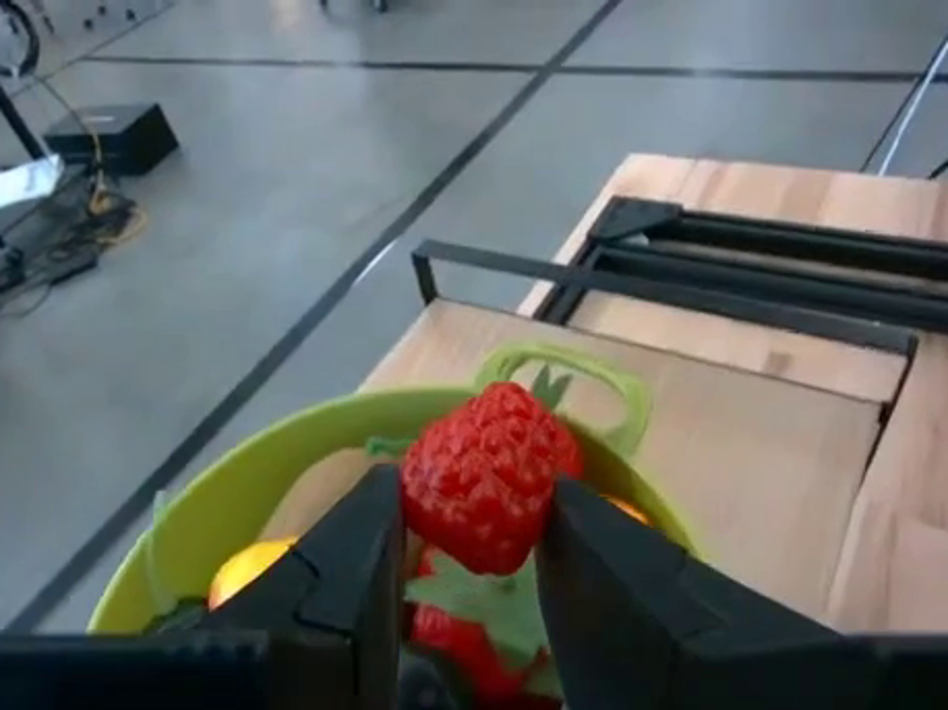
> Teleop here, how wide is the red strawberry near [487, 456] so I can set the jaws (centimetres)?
~2.2 cm
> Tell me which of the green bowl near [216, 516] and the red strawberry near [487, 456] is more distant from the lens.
the green bowl
